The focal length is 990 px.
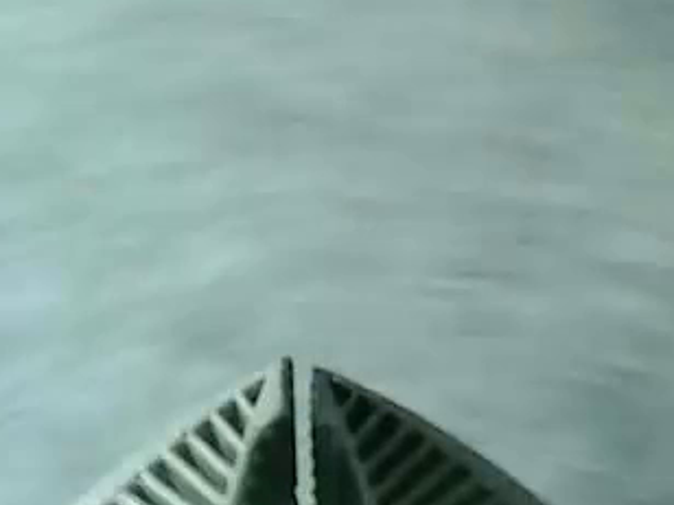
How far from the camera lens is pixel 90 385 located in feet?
0.753

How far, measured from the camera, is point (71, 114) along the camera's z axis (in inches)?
10.29

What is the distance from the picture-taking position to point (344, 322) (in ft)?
0.706

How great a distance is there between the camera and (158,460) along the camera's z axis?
11.1 cm

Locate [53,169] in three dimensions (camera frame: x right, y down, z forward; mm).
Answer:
(-73, -21, 256)

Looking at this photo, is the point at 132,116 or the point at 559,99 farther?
the point at 132,116

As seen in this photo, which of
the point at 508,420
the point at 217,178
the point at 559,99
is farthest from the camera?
the point at 217,178

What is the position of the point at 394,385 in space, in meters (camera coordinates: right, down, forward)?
(0.012, 0.028, 0.206)

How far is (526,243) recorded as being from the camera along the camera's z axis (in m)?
0.209

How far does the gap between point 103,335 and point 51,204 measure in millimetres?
41

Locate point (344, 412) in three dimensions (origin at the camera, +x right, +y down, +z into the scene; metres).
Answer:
(0.001, 0.020, 0.123)

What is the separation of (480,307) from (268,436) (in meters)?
0.098

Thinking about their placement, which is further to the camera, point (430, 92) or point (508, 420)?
point (430, 92)

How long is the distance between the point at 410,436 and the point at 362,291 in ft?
0.330

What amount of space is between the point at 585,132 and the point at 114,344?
0.117 metres

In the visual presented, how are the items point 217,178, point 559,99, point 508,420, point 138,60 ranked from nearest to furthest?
point 508,420, point 559,99, point 217,178, point 138,60

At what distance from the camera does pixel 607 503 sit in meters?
0.184

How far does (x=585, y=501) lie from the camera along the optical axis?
18.6cm

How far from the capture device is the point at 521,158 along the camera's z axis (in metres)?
0.216

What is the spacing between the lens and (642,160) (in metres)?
0.207

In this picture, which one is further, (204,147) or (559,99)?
(204,147)

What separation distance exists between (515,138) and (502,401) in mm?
59

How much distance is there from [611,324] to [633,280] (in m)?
0.010
